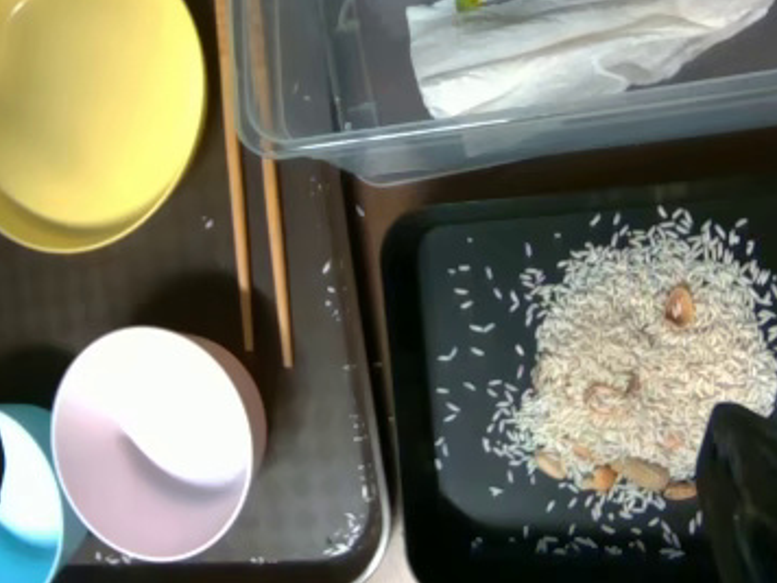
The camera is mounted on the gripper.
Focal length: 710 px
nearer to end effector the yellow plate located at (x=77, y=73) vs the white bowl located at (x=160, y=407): white bowl
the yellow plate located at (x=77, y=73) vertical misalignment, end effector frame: down by 3.7 cm
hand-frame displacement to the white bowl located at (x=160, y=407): left by 10.0 cm / down by 19.0 cm / forward by 23.3 cm
